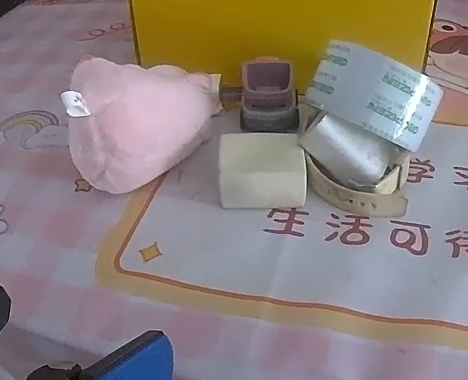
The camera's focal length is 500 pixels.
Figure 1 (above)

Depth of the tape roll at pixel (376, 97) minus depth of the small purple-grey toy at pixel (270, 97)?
-0.061 meters.

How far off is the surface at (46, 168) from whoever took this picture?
0.361 meters.

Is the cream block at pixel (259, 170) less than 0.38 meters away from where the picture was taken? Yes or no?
Yes.

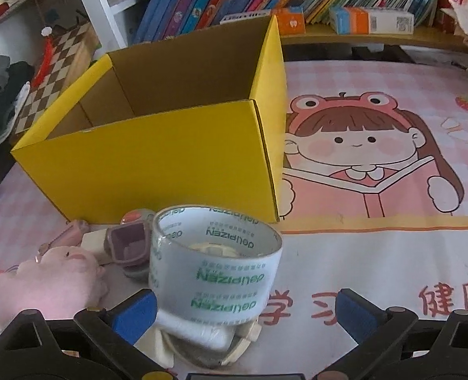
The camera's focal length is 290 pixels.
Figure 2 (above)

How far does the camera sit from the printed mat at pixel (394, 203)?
0.235 meters.

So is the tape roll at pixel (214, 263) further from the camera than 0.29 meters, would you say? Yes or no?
No.

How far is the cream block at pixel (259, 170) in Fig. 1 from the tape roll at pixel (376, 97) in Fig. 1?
0.080 meters.

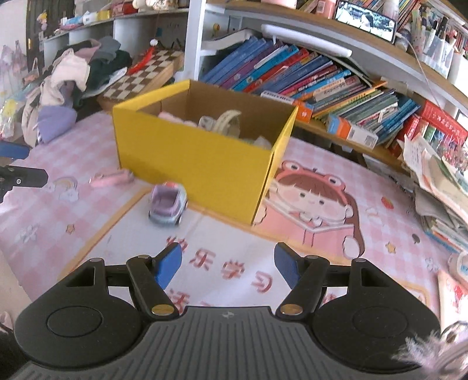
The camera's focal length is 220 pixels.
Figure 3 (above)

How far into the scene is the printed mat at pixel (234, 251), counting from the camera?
0.262 meters.

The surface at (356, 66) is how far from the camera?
0.440 meters.

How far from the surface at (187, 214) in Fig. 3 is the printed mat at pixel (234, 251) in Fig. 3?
0.083 meters.

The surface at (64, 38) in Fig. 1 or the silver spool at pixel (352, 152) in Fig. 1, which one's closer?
The silver spool at pixel (352, 152) in Fig. 1.

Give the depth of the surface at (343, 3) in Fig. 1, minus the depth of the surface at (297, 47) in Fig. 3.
-0.126 meters.

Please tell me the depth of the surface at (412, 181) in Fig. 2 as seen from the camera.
0.246 meters.

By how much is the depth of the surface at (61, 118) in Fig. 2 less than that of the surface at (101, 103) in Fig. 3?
0.230 meters.

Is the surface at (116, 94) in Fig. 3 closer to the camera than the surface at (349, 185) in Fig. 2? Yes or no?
No.

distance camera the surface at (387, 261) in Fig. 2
0.201 meters.

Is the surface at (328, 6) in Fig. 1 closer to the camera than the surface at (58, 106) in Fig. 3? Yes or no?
Yes.

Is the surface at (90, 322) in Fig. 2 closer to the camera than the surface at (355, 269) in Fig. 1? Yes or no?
Yes.

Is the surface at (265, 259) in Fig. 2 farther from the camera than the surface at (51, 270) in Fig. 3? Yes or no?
No.

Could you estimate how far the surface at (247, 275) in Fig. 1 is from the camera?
0.276 meters.

